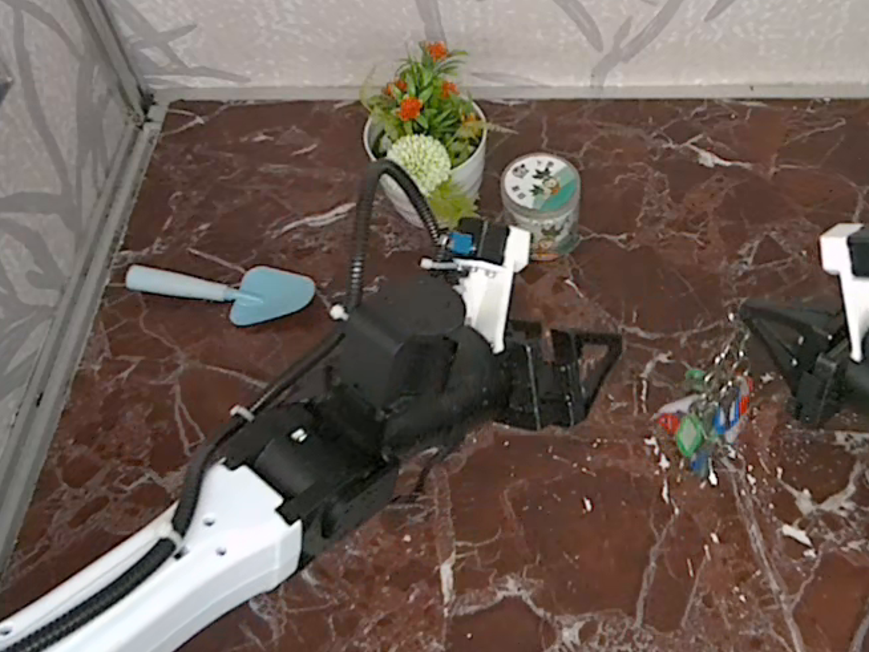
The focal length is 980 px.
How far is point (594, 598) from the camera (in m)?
0.851
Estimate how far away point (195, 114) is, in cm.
122.8
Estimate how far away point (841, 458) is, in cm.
93.2
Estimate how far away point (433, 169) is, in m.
0.970
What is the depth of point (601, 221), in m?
1.120
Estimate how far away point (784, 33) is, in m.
1.225
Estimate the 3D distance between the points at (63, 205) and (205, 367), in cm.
30.8
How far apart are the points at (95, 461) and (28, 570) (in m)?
0.105
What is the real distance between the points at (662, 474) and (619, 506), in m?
0.052
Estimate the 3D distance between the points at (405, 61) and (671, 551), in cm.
55.7
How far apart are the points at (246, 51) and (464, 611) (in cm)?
73.6
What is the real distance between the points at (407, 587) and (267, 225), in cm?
45.1
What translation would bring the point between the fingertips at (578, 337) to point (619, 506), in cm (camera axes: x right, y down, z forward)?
4.1, 17.7, 13.3
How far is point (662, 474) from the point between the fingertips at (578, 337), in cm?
23.2
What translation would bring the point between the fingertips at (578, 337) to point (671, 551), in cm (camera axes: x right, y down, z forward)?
8.6, 21.0, 10.9
